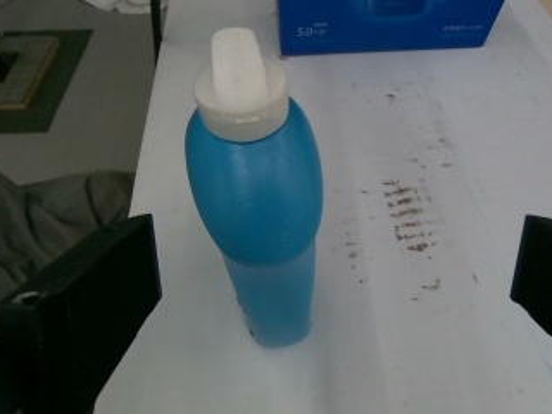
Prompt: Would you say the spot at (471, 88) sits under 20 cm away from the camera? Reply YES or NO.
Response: NO

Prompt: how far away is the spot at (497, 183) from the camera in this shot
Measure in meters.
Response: approx. 0.327 m

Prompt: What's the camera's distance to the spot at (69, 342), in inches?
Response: approx. 2.5 in

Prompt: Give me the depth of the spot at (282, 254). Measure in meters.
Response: approx. 0.151 m

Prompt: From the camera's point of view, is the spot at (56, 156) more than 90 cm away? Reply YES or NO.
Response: YES

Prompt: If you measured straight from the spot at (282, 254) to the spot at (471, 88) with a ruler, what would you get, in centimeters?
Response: approx. 35.8 cm

